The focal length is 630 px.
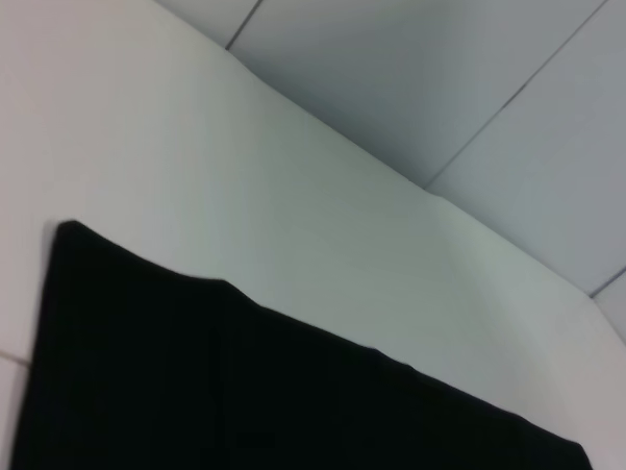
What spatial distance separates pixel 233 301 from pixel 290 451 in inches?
4.22

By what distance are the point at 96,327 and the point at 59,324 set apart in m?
0.019

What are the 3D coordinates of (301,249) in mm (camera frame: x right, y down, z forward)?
(-10, 12, 536)

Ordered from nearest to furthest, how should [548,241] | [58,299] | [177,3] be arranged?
[58,299] → [177,3] → [548,241]

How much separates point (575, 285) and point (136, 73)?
775mm

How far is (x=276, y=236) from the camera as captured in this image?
525mm

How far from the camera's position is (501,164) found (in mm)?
930

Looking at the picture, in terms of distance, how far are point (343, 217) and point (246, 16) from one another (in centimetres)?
32.1

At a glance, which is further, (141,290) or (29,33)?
(29,33)

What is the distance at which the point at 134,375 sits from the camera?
0.314 metres

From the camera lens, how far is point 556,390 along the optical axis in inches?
26.71

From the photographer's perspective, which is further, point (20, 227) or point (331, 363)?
point (331, 363)

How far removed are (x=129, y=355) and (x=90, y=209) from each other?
0.113 meters

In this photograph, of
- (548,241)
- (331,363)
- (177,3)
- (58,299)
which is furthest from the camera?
(548,241)

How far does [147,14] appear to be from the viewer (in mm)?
720

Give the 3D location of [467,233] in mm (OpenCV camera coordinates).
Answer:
(216, -1, 896)

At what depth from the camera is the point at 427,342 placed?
0.562 meters

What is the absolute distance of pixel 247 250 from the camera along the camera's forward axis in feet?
1.563

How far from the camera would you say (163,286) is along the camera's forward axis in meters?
0.380

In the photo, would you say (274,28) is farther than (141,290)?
Yes

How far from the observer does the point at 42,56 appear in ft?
1.613

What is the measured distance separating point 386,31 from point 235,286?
1.693 feet

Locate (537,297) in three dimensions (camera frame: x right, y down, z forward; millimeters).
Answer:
(308, 86, 882)
